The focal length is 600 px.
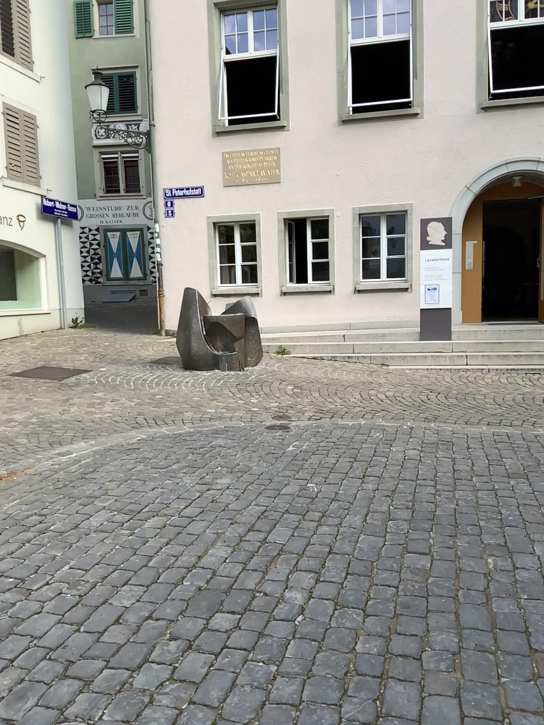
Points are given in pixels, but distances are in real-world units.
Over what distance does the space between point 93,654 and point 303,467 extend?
8.11 feet

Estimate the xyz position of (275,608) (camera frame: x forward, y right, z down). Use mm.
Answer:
(2512, 7, 1037)

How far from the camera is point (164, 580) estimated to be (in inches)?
109

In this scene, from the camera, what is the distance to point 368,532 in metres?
3.27

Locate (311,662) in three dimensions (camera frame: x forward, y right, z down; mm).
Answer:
(2164, 138, 1086)

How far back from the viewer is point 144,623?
243 centimetres

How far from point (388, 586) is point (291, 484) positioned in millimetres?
1509

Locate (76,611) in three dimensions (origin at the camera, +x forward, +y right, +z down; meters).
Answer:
(2.53, -0.83, 1.06)

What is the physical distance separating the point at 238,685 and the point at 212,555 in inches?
39.6

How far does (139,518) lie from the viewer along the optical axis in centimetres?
351

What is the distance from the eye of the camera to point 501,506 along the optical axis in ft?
11.8

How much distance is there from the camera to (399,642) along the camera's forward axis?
89.3 inches

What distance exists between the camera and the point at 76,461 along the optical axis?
4652 millimetres

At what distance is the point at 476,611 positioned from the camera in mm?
2475

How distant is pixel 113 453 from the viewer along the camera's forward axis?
192 inches

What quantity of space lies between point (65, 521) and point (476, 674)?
92.9 inches
